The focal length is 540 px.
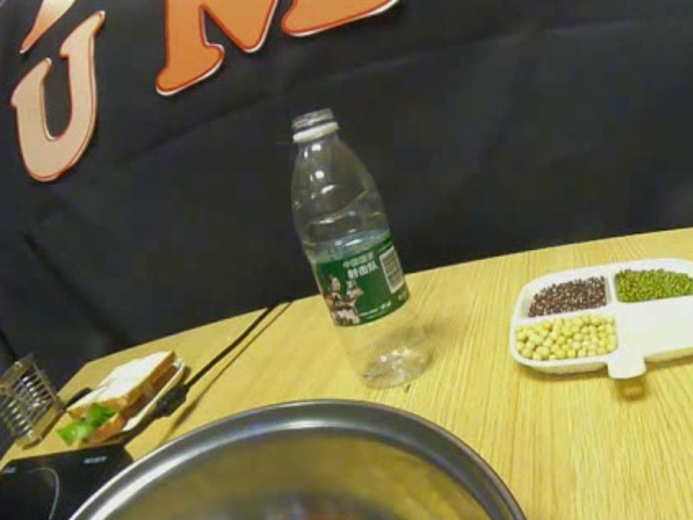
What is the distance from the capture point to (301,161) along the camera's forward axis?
1.160ft

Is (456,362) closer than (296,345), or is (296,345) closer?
(456,362)

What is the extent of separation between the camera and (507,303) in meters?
0.43

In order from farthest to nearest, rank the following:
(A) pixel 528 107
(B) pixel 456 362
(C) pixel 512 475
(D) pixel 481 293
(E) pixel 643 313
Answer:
(A) pixel 528 107
(D) pixel 481 293
(B) pixel 456 362
(E) pixel 643 313
(C) pixel 512 475

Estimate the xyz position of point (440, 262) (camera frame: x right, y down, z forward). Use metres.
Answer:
(0.119, 0.005, 0.659)

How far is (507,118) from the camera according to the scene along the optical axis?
57.7 cm

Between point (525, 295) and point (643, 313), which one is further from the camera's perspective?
point (525, 295)

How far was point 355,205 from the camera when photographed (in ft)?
1.14

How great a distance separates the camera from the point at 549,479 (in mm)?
216

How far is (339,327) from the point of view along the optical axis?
37.3cm

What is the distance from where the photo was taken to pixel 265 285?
75.8 centimetres

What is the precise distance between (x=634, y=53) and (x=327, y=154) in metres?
0.40

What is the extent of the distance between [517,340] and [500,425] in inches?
3.00

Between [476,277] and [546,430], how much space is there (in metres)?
0.28

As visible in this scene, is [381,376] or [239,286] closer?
[381,376]

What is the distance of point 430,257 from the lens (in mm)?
663

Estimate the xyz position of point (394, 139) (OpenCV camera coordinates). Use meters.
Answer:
(0.046, -0.164, 0.631)

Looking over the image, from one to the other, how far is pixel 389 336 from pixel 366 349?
0.065ft

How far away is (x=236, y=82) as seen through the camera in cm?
66.6

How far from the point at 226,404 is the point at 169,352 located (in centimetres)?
14.7

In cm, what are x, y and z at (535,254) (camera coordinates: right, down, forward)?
(19.3, -0.8, 51.9)

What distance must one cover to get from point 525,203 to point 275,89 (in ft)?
1.21

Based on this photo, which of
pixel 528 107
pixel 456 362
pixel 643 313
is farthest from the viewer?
pixel 528 107
